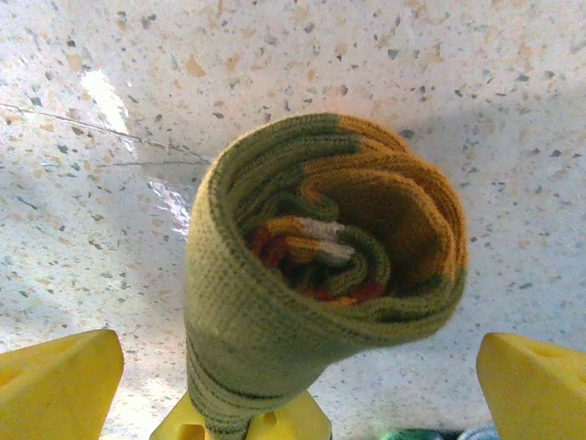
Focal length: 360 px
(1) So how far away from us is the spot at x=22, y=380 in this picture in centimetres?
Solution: 6.6
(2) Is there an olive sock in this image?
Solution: Yes.
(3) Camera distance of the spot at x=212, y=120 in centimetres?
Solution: 10.0
